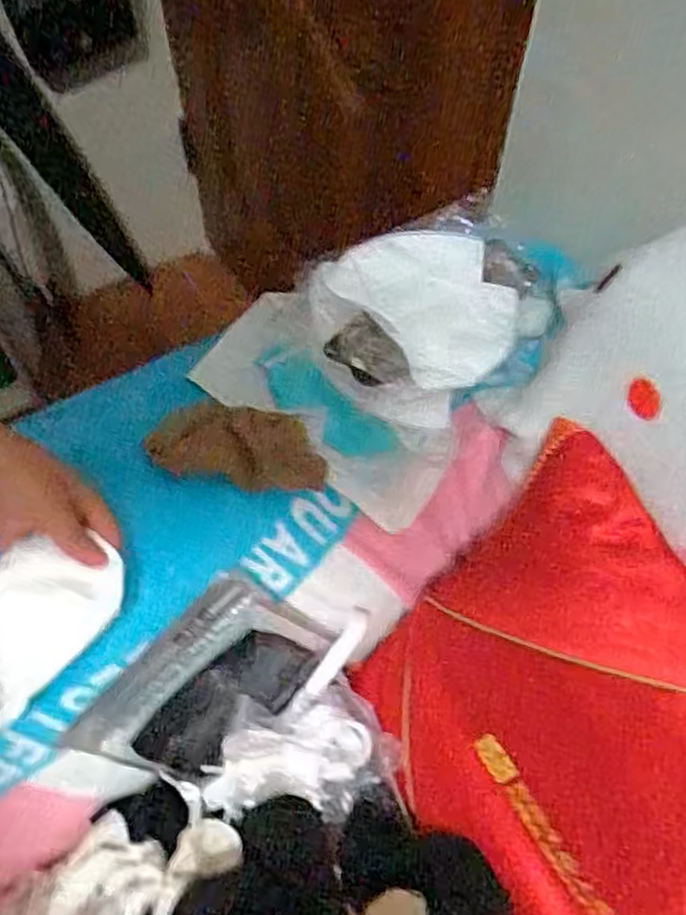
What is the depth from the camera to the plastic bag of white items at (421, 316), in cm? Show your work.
Opposite edges: (331, 370), (568, 263)
True span parallel to the image plane ~ 20.0 cm
Span in pixels = sqrt((568 - 331)**2 + (370 - 263)**2) = 260 px
Focal length ~ 680 px
Distance from the camera = focal length * true span / span in pixels = 680 * 20.0 / 260 = 52.3 cm
